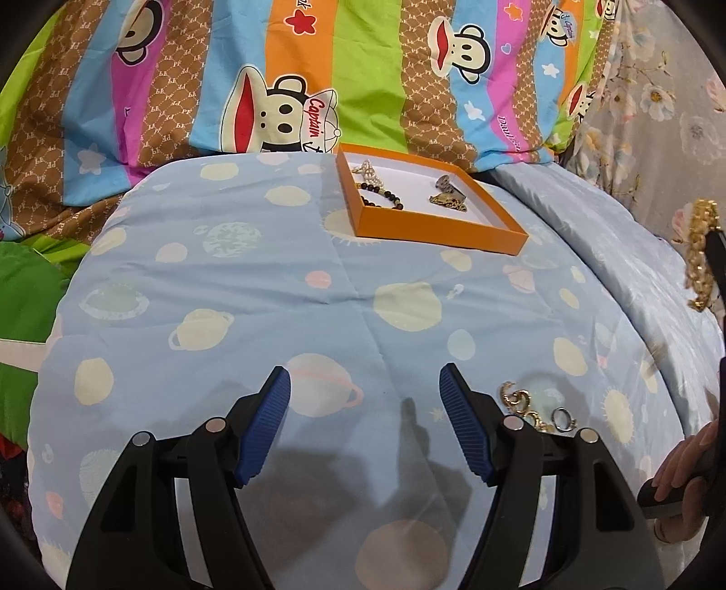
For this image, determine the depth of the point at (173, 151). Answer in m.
0.342 m
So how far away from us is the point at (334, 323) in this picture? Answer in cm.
18.2 cm
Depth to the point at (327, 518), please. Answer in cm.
10.1 cm
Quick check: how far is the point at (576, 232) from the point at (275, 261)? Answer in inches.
18.7 in
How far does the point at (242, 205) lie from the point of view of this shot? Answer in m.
0.254 m
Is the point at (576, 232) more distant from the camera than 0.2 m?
Yes
